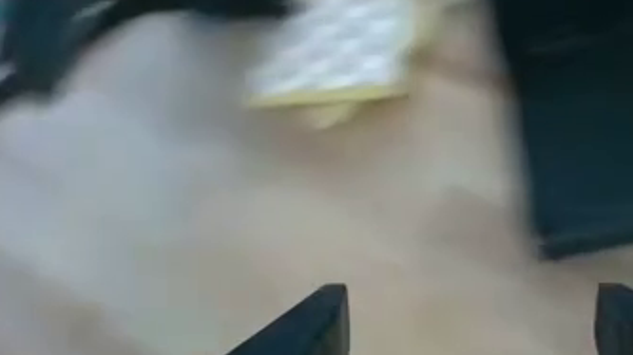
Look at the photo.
Check whether the distance from the camera to the spot at <390, 69> exceeds 70 cm. Write 1 for yes and 0 for no.

0

closer to camera: the spot at <316, 335> or the spot at <567, 346>?

The spot at <316, 335>.

Along the viewing direction, how far away is the spot at <537, 14>? (Unit: centimeters)

About 24.3 cm.

which is nearer, the spot at <582, 23> or the spot at <18, 259>

The spot at <582, 23>.

Less than 40 cm from the camera: is that where the spot at <388, 95> is? Write 1 for yes and 0 for no.

1

Please compute the straight-line distance between the spot at <316, 335> and the spot at <567, 346>. (Unit: centimeters)

About 18.0 cm.

